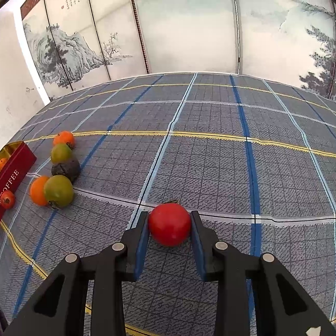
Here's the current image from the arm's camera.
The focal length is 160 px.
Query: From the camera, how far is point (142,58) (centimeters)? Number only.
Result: 74.5
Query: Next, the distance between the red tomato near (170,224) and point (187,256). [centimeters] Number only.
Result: 3.3
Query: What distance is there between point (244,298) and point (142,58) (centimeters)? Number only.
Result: 98.9
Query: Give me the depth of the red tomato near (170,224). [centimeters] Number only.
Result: 9.9
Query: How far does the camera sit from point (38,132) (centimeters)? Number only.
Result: 34.7
